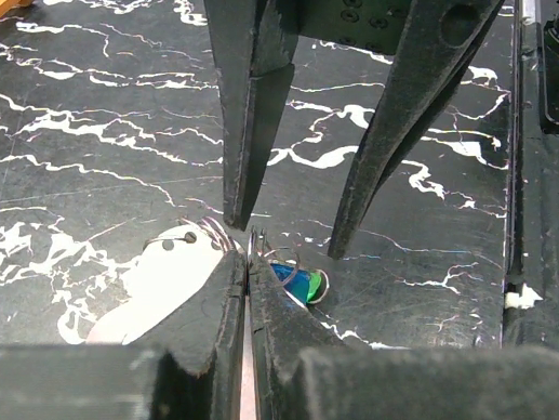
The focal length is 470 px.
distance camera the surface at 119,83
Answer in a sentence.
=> The surface at 119,83 has a depth from the camera of 358 mm.
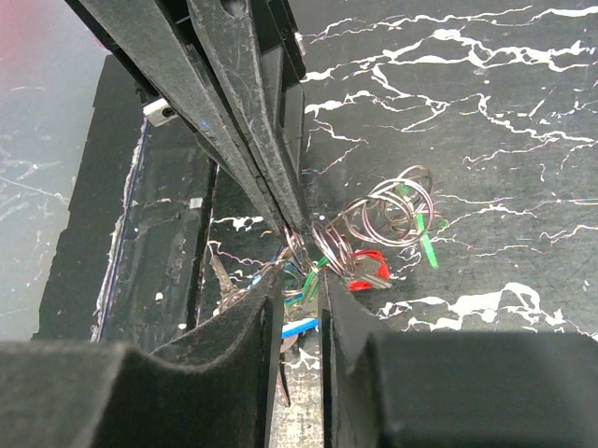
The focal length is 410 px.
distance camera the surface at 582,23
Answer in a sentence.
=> The surface at 582,23 has a depth from the camera of 295 mm.
